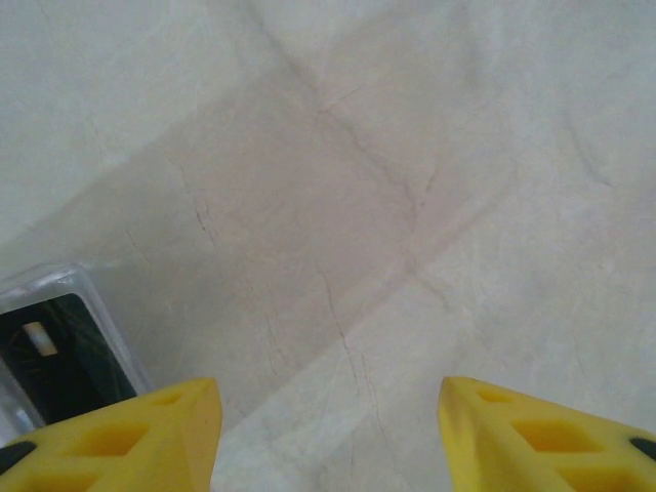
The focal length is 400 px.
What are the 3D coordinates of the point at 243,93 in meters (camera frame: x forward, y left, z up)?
(0.168, 0.033, 0.064)

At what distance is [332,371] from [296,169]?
98mm

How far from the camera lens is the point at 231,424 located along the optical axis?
0.180 meters

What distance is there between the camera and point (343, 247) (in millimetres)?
192

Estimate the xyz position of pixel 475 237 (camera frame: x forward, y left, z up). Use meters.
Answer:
(0.220, -0.083, 0.006)

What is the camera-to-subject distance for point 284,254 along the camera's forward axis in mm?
181

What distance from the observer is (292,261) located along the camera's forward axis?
0.183 metres

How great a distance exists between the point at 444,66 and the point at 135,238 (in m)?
0.167

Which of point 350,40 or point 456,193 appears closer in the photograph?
point 350,40

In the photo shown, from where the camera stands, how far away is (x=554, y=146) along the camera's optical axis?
0.234 m

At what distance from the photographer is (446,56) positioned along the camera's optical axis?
20.2cm

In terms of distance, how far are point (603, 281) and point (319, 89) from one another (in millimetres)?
222

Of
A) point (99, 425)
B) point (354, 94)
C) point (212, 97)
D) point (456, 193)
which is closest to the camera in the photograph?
point (99, 425)

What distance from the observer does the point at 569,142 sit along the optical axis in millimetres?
238

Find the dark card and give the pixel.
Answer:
(56, 359)

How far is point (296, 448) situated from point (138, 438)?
0.140m

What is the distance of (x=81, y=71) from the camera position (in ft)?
0.479
